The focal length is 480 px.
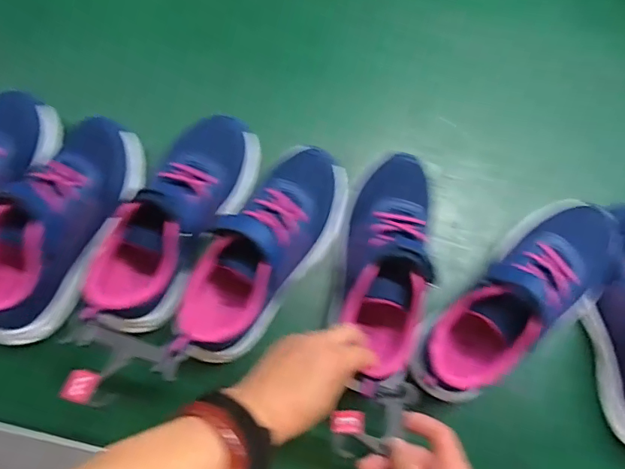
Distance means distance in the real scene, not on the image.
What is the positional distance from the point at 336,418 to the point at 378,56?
1.727 ft

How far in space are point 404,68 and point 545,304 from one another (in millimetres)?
426

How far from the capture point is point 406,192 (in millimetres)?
483

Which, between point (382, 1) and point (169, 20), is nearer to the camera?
point (382, 1)

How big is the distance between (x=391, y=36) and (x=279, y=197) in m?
0.375

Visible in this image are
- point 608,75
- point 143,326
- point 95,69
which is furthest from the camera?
point 95,69

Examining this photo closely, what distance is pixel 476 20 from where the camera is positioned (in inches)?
26.22

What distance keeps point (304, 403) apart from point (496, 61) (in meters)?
0.551

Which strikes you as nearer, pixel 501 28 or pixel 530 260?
pixel 530 260

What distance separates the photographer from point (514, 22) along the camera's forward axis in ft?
2.138

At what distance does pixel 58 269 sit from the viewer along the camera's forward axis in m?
0.455

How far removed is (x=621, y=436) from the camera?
0.463 metres

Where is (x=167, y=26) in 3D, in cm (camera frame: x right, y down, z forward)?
(-24.4, -35.0, 80.2)

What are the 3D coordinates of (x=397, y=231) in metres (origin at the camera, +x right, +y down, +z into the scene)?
(0.082, -0.003, 0.457)

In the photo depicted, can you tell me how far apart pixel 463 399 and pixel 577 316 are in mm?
142

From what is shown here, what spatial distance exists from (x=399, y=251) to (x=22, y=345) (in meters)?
0.376

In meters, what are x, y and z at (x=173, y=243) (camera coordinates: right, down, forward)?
(-0.125, 0.008, 0.428)

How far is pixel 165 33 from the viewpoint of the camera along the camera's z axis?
80.4 centimetres

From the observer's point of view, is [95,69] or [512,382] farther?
[95,69]

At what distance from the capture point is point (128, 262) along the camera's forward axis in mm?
469

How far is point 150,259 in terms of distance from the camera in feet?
1.492

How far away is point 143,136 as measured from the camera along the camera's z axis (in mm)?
807

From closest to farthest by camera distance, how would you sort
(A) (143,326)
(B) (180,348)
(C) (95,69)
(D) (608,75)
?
(B) (180,348) < (A) (143,326) < (D) (608,75) < (C) (95,69)
